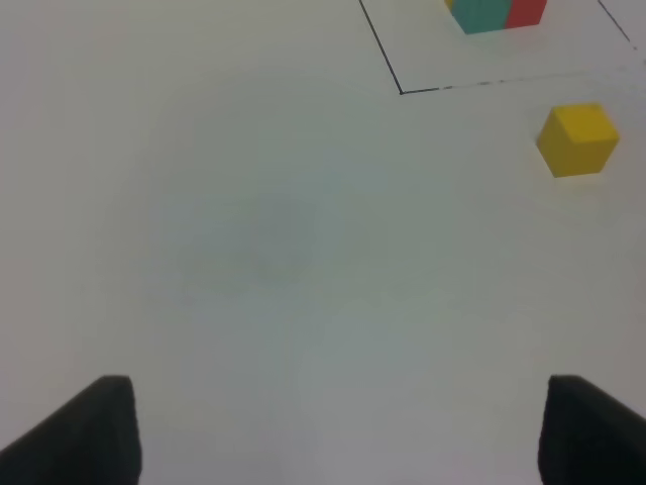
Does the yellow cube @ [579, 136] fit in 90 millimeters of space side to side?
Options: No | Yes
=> Yes
